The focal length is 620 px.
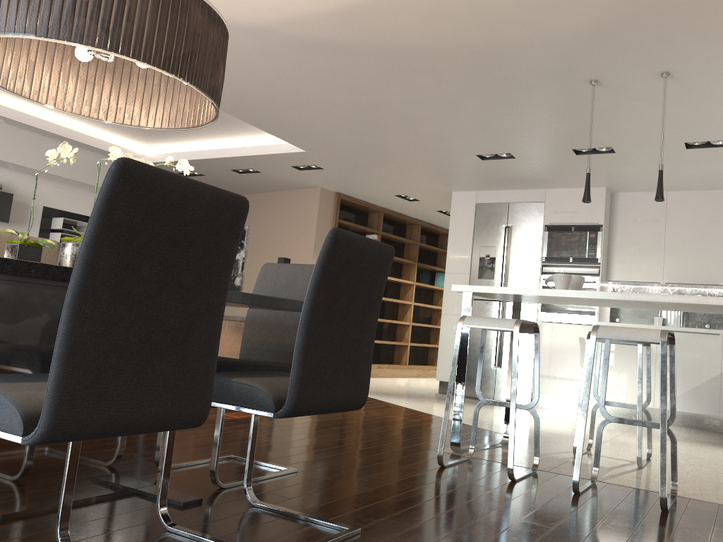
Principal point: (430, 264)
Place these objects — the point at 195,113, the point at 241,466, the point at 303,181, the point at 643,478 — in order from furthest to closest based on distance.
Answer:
the point at 303,181 > the point at 643,478 > the point at 241,466 > the point at 195,113

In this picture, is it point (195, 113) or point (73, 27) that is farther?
point (195, 113)

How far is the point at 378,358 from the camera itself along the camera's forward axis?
9.55 meters

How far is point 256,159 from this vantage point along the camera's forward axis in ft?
23.3

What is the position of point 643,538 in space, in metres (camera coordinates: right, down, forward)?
(0.79, 1.01, 2.30)

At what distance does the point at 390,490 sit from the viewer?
2.67 m

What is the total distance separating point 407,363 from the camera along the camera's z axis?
968 cm

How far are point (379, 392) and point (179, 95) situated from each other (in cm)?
516

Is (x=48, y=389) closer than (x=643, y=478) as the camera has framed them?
Yes

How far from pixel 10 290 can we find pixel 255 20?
2515 millimetres

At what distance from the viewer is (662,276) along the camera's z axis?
6.76 m

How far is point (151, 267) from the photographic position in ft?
4.29

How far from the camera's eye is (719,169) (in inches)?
234

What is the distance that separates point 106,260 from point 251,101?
436 cm

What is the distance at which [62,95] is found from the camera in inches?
89.6

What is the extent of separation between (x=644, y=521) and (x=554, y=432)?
2422mm

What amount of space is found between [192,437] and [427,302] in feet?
23.7

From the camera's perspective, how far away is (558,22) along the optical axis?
3.53 metres

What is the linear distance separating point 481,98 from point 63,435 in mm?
4037

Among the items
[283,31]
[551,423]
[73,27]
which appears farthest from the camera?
[551,423]

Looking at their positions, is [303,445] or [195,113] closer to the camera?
[195,113]

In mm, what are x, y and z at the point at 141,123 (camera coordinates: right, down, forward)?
(-1175, -575, 2532)

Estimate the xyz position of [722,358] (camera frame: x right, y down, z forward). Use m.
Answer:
(2.90, 0.93, 6.15)
